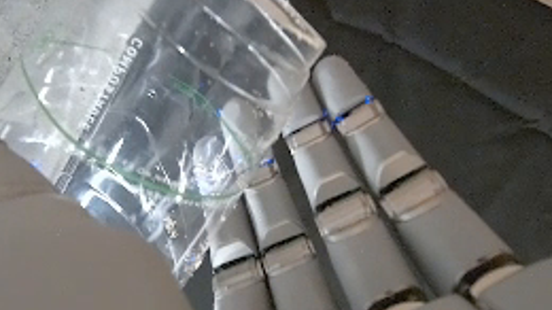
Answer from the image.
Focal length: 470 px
1. Any idea how far the surface at (361, 24) is from the surface at (483, 190)? (in cm)
Approximately 24.0 cm.
2. Judging from the image, how far is the surface at (491, 83) from the surface at (506, 41)? (in cm)
Approximately 3.8 cm.
3. what is distance between the surface at (395, 177) and the surface at (523, 230)
(in cm)
Approximately 34.9 cm.
